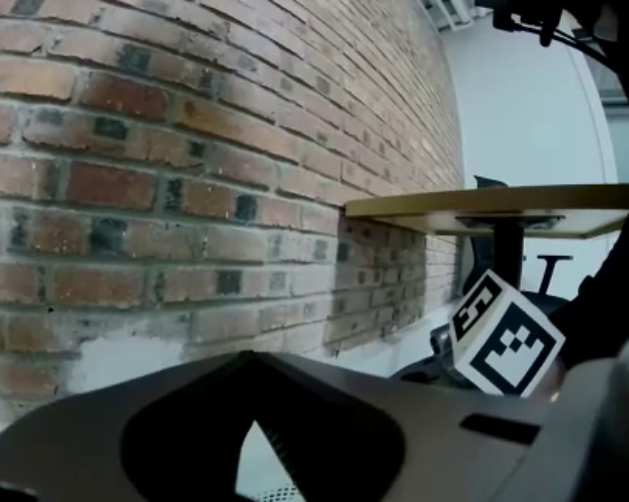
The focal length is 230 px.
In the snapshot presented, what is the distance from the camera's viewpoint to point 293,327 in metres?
0.44

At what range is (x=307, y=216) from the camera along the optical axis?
440 millimetres

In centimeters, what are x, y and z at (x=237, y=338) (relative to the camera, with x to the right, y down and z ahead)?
(-11.8, 14.3, 34.9)

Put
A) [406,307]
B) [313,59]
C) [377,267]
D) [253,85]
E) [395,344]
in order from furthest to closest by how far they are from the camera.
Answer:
[406,307] > [395,344] > [377,267] > [313,59] > [253,85]

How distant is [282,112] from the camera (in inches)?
14.87

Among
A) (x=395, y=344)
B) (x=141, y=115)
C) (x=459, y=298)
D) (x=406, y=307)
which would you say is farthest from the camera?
(x=459, y=298)

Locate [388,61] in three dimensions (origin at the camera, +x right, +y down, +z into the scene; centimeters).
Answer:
(29.8, -66.0, 70.8)

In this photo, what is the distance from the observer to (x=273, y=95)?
359 mm

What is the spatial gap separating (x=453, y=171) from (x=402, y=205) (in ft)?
4.12

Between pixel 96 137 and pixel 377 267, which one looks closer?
pixel 96 137

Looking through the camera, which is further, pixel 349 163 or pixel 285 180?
pixel 349 163

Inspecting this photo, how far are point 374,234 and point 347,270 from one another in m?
0.14

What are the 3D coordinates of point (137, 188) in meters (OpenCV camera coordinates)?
(-0.207, -0.076, 0.219)

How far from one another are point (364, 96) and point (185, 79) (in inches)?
19.61

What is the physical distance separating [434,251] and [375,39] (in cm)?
89.9

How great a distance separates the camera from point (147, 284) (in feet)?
0.79

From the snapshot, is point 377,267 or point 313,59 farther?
point 377,267

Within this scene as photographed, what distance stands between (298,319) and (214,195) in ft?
0.92

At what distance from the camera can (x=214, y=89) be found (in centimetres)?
27.9

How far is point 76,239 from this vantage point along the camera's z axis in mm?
172

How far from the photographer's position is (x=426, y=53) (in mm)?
1145

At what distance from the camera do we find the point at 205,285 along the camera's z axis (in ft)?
0.98

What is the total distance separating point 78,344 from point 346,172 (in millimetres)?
571
